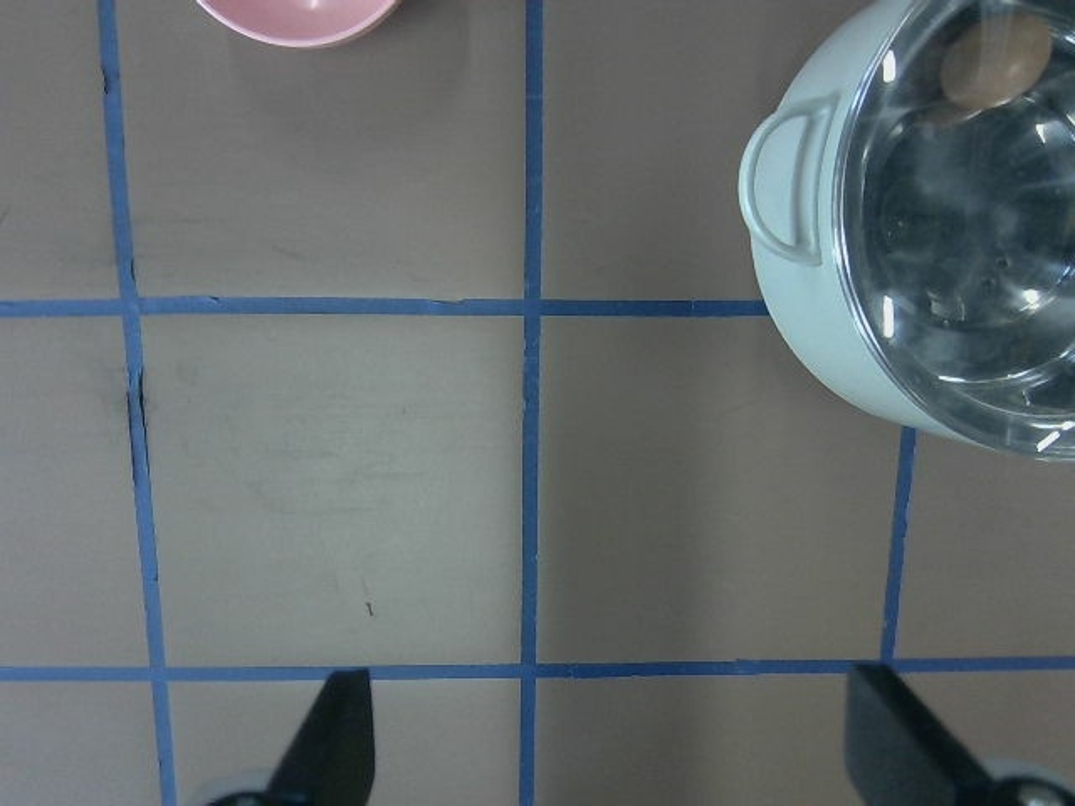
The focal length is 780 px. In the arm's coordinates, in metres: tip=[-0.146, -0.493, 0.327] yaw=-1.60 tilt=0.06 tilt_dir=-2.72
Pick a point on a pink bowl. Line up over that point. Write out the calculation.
Pink bowl: pixel (286, 32)
Spot straight below the gripper: (548, 414)
Gap right in the image ≈ -0.135 m
Gap up in the image ≈ 0.210 m
Image right, in the arm's axes = (cos(yaw), sin(yaw)) = (cos(-1.60), sin(-1.60)) = (-0.029, -1.000)
Image up, in the arm's axes = (-sin(yaw), cos(yaw)) = (1.000, -0.029)
Move = gap right × image right + gap up × image up = -0.135 × (-0.029, -1.000) + 0.210 × (1.000, -0.029) = (0.214, 0.129) m
Target = tip + move = (-0.146, -0.493) + (0.214, 0.129) = (0.068, -0.364) m
Distance to move = √(0.214² + 0.129²) = 0.250 m
Lined up before moving (within 0.02 m)? 0.250 ≥ 0.02, so no
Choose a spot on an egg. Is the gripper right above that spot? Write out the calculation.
Egg: pixel (995, 62)
Spot straight below the gripper: (548, 414)
Gap right in the image ≈ 0.225 m
Gap up in the image ≈ 0.189 m
Image right, in the arm's axes = (cos(yaw), sin(yaw)) = (cos(-1.60), sin(-1.60)) = (-0.029, -1.000)
Image up, in the arm's axes = (-sin(yaw), cos(yaw)) = (1.000, -0.029)
Move = gap right × image right + gap up × image up = 0.225 × (-0.029, -1.000) + 0.189 × (1.000, -0.029) = (0.182, -0.230) m
Target = tip + move = (-0.146, -0.493) + (0.182, -0.230) = (0.036, -0.723) m
Distance to move = √(0.182² + (-0.230)²) = 0.293 m
Lined up (within 0.02 m)? 0.293 ≥ 0.02, so no
